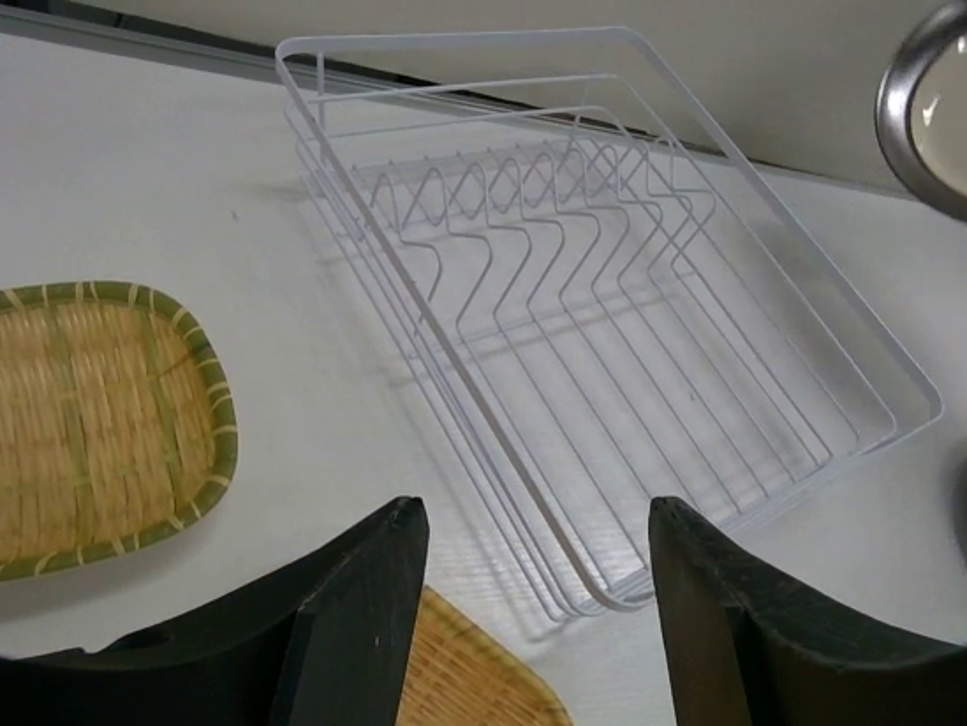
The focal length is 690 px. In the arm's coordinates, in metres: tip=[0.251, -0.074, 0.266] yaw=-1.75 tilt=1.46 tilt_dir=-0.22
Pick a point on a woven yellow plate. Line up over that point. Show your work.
Woven yellow plate: at (111, 400)
Where the gripper would land: (391, 716)
Gap right in the picture: about -0.175 m
Gap up in the picture: about 0.154 m
Picture right, in the arm's axes = (cos(yaw), sin(yaw)) = (cos(-1.75), sin(-1.75)) = (-0.178, -0.984)
Picture up, in the arm's axes = (-sin(yaw), cos(yaw)) = (0.984, -0.178)
Move = gap right * picture right + gap up * picture up = -0.175 * (-0.178, -0.984) + 0.154 * (0.984, -0.178) = (0.183, 0.145) m
Goal = tip + move = (0.251, -0.074) + (0.183, 0.145) = (0.434, 0.071) m
Distance to move = sqrt(0.183^2 + 0.145^2) = 0.233 m
Lined up before moving (within 0.02 m)? 0.233 >= 0.02, so no
